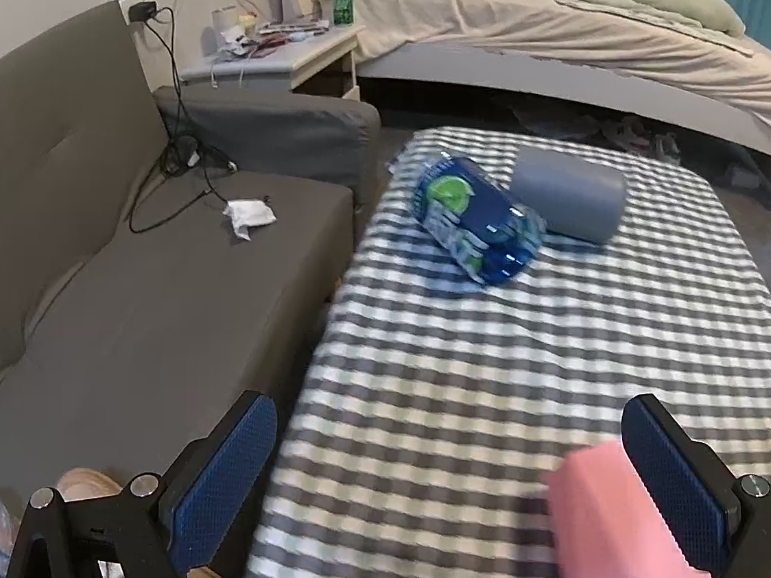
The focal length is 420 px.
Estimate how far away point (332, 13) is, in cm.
115.6
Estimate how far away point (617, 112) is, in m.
1.635
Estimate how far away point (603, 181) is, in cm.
33.4
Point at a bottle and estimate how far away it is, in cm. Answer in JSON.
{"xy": [491, 235], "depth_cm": 28.2}
